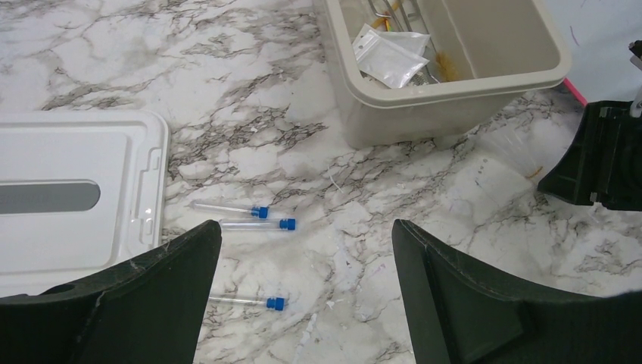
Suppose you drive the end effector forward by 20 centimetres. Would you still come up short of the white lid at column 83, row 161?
no
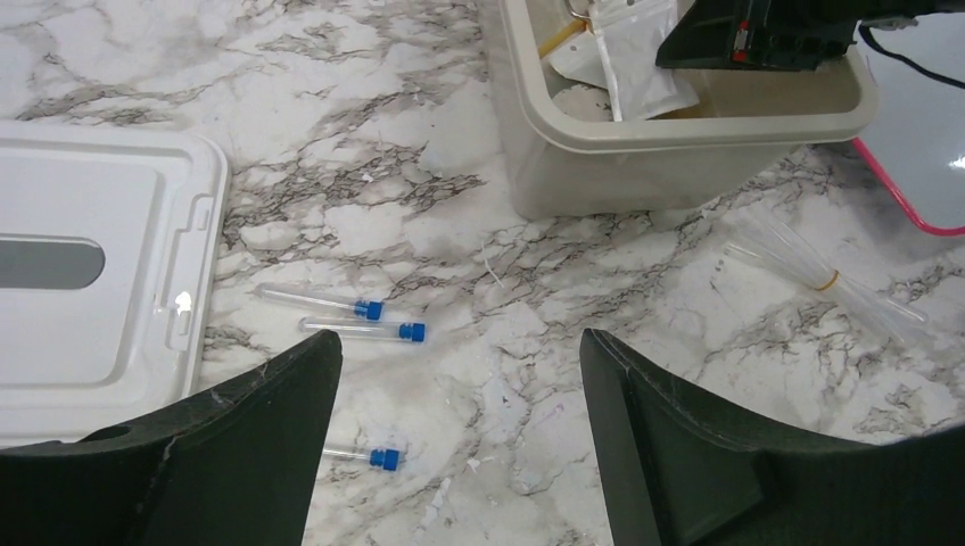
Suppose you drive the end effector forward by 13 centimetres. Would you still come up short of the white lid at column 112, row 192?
yes
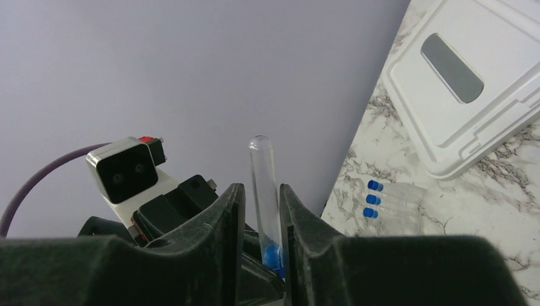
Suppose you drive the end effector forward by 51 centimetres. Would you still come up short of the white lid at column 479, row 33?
no
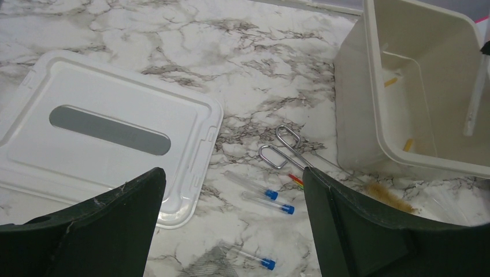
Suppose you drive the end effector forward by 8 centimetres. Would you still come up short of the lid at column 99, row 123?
yes
